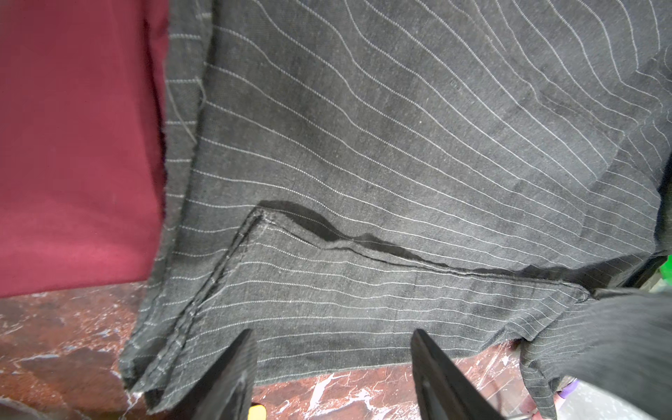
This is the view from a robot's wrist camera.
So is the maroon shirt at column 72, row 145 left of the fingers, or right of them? Left.
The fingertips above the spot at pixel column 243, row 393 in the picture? Yes.
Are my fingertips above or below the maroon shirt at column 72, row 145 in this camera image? Below.
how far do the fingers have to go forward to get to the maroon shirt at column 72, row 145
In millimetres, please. 17 millimetres.
